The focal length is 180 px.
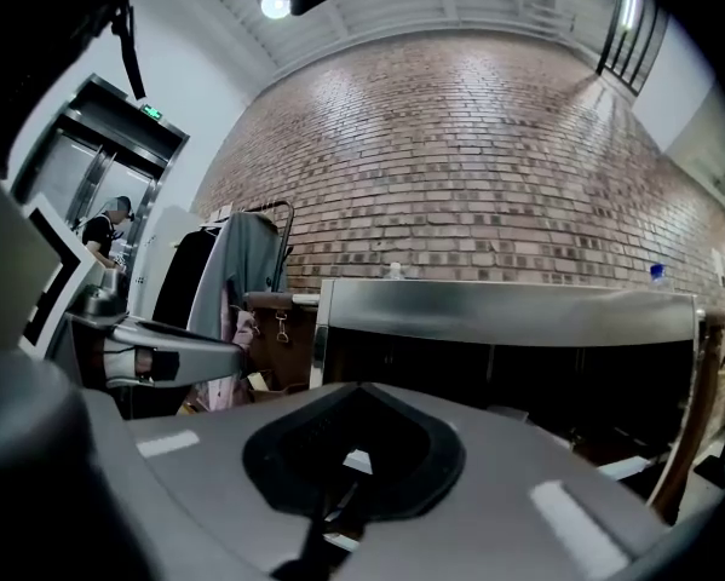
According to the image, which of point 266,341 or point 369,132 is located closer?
point 266,341

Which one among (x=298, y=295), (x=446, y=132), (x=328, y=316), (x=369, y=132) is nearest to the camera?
(x=328, y=316)

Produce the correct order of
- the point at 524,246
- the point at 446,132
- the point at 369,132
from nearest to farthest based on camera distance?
1. the point at 524,246
2. the point at 446,132
3. the point at 369,132

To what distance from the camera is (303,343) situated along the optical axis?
350 millimetres

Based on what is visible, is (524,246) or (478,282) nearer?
(478,282)

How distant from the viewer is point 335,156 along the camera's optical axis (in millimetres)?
1019

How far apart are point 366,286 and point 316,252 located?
0.71m

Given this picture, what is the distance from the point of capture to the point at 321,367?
0.28 meters

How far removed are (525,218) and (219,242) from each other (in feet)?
3.86

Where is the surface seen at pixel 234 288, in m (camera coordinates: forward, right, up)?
(0.571, -0.454, 0.007)

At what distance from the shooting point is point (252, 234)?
0.64m

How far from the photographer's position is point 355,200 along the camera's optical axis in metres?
0.90

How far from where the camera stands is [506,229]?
619 mm

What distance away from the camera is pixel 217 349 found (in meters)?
0.11

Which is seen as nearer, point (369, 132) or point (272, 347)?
point (272, 347)

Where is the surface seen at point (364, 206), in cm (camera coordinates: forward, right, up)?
(86.7, 1.2, 42.1)

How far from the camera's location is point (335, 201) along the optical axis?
93.9cm

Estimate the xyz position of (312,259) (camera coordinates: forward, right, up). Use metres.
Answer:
(0.918, -0.256, 0.159)

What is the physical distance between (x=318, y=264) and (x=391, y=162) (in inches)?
26.55

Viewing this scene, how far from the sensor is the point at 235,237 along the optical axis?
0.55 metres

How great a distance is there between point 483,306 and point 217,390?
0.75 m

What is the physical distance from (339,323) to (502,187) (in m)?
0.93

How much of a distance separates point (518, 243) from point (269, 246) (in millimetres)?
1063
